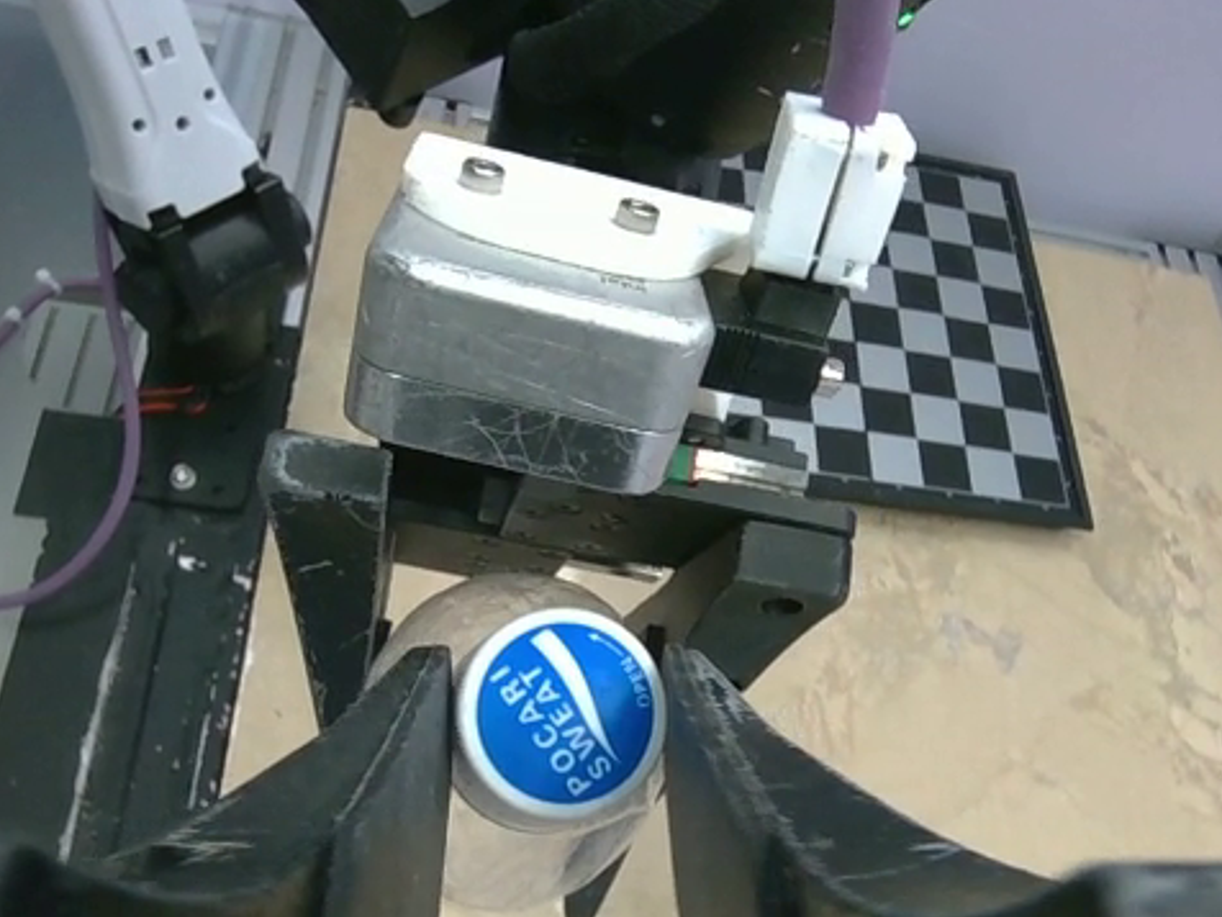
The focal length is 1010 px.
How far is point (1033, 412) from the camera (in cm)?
69.1
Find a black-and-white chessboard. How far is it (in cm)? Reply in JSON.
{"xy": [946, 422], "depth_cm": 67.0}
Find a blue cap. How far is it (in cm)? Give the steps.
Location: (558, 692)
Edges: (560, 610), (560, 823)
Apparent size = 823 - 610 = 213 px
Actual size ≈ 2.9 cm
Depth = focal length * actual size / apparent size = 1010 * 2.9 / 213 = 13.8 cm
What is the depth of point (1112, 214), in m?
0.847
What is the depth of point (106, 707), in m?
0.499
